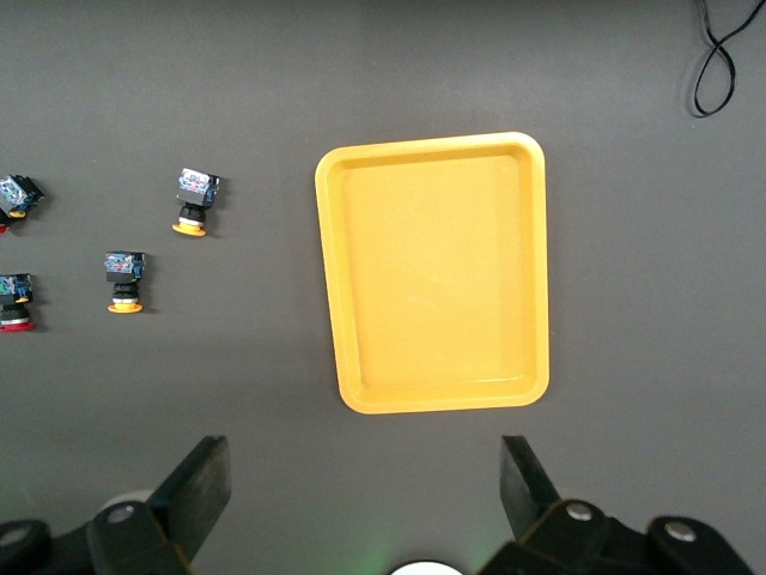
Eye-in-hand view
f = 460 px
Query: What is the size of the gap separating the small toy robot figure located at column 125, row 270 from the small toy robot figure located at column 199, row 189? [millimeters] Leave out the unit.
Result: 66
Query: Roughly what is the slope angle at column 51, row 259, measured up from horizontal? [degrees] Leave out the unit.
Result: 0
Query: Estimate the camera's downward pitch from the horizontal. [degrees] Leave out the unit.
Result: 78
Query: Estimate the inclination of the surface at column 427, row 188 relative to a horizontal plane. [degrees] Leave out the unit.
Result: 0
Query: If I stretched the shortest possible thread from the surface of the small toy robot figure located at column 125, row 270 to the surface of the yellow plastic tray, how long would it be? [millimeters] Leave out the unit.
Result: 246
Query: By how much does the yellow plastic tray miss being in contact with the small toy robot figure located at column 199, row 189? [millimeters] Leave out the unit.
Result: 133
